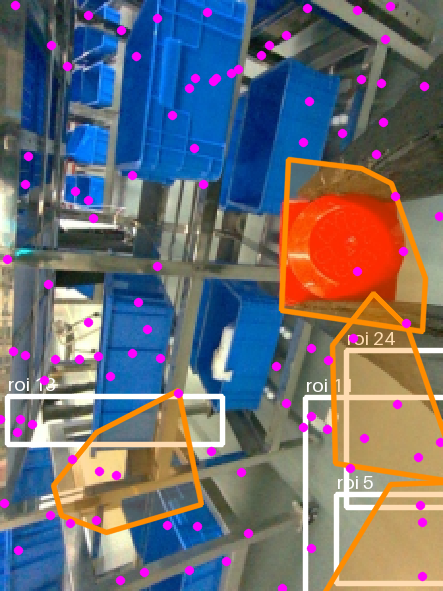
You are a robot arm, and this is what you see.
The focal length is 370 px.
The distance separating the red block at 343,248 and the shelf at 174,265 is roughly 80.9 cm.
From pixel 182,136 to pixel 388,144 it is 68.2 cm.
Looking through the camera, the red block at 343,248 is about 8.5 cm away.
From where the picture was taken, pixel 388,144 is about 6.8 cm away.
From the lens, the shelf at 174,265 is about 87.7 cm away.
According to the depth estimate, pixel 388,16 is 102.5 cm from the camera.
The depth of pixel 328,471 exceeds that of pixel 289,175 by 30.9 cm.
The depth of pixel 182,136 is 68.7 cm.
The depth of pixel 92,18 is 122.3 cm.
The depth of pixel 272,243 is 152.4 cm.
